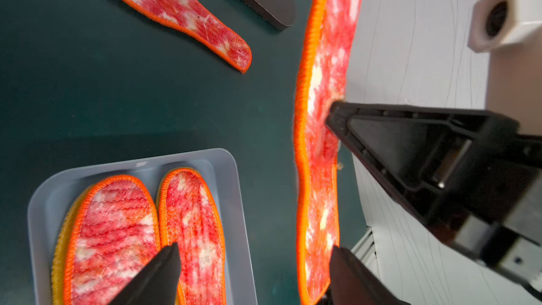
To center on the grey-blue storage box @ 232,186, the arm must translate left.
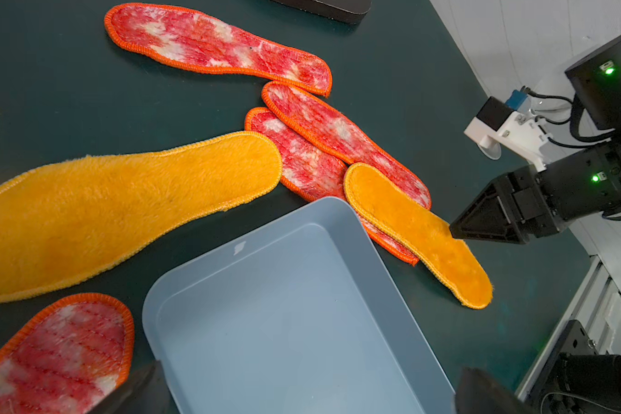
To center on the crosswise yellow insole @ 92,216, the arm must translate left.
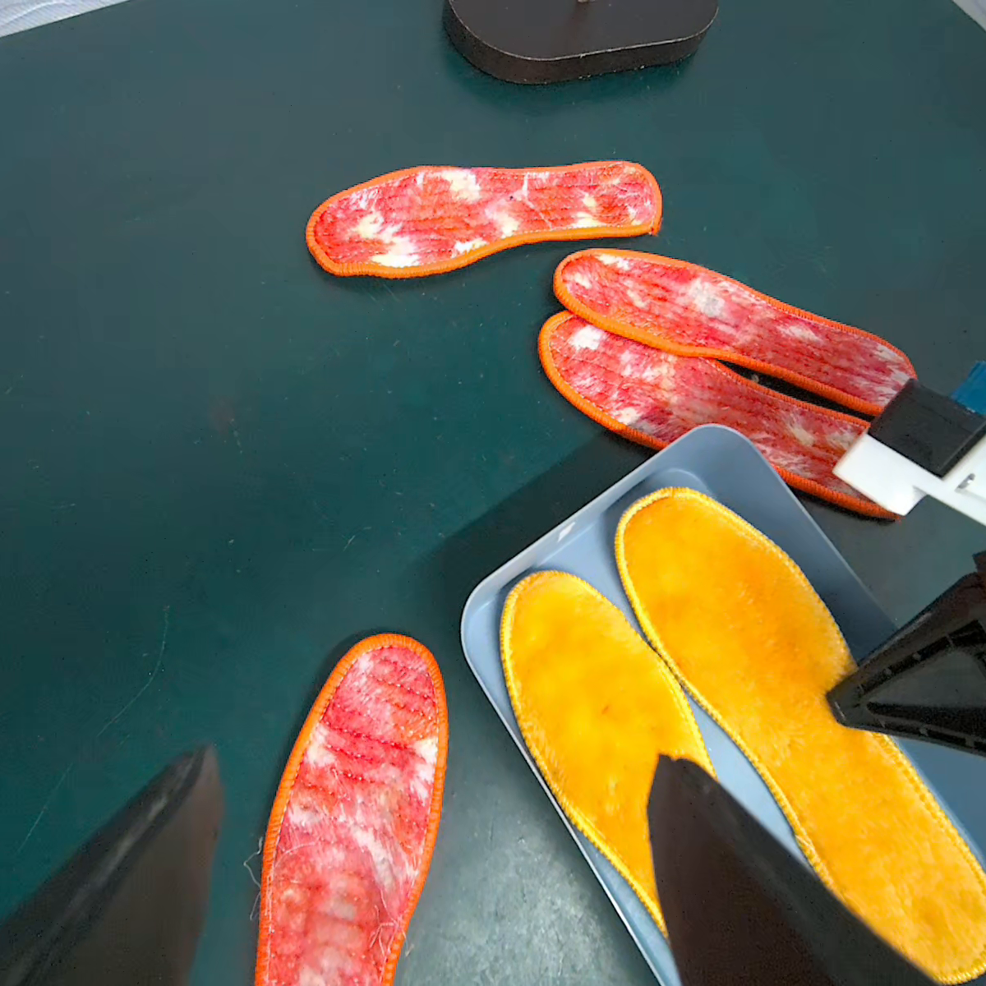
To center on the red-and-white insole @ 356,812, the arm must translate left.
